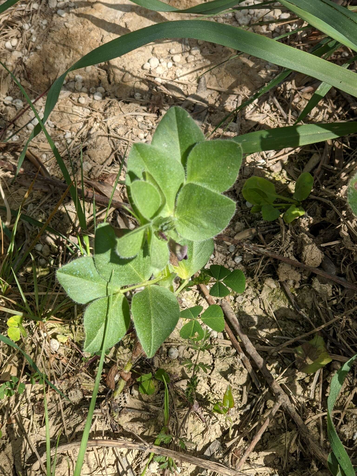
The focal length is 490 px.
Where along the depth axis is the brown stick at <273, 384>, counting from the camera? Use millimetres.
280 mm
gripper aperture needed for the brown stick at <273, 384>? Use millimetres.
5 mm
